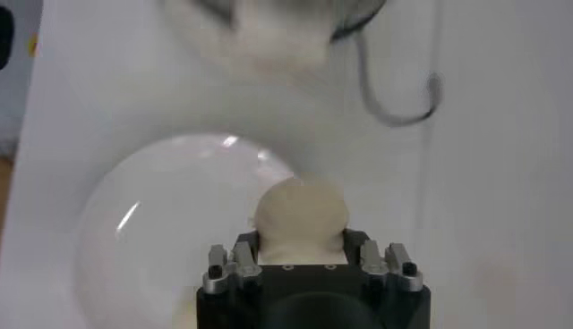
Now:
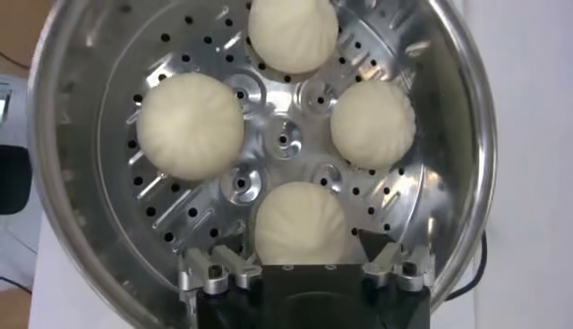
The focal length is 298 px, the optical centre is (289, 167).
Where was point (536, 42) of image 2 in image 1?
out of view
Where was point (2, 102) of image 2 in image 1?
out of view
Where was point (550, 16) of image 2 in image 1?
out of view
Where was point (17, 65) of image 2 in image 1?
out of view
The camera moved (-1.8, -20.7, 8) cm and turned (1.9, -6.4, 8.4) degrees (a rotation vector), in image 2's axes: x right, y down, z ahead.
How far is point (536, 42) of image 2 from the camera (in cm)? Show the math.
Same point in image 1: out of view, so can't triangulate
Estimated depth: about 46.1 cm
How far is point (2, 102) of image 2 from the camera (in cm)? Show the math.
Same point in image 1: out of view, so can't triangulate
Estimated depth: about 73.7 cm
